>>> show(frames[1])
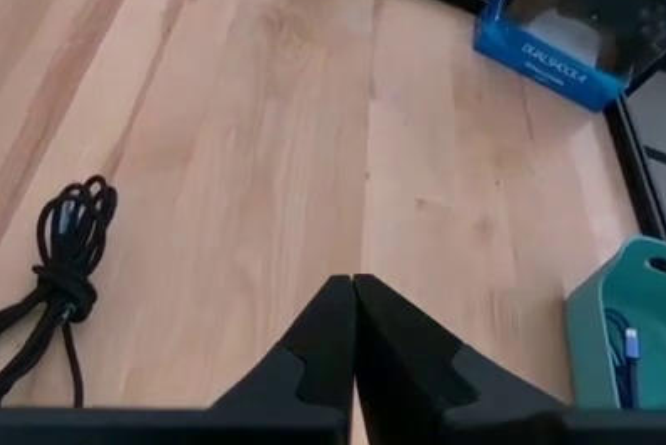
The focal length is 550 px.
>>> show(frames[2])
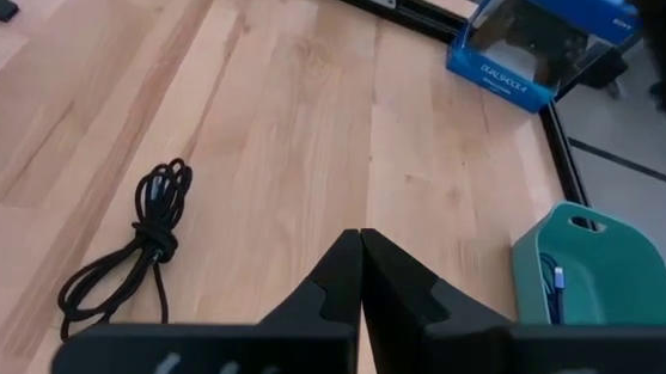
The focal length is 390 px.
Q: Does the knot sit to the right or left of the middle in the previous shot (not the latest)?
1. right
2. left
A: 2. left
